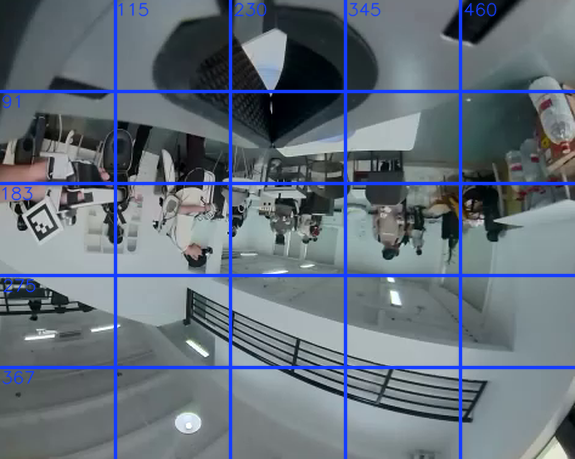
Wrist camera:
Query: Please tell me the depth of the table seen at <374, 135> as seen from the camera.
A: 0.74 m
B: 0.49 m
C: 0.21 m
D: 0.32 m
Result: A
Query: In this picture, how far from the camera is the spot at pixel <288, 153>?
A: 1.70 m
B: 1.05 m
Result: B
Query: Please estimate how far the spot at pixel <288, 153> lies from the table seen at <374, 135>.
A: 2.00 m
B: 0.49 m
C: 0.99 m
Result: B
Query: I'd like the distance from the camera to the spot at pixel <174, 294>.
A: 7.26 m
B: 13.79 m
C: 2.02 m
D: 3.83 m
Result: D
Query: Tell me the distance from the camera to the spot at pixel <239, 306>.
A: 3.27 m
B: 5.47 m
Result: A
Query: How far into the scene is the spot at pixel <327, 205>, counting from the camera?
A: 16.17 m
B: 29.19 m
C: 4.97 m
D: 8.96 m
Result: C
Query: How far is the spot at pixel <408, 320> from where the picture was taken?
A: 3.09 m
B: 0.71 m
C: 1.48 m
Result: A
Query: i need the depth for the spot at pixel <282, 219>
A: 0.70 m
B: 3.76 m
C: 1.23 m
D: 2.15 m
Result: B
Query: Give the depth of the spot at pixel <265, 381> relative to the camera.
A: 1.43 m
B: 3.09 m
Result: B
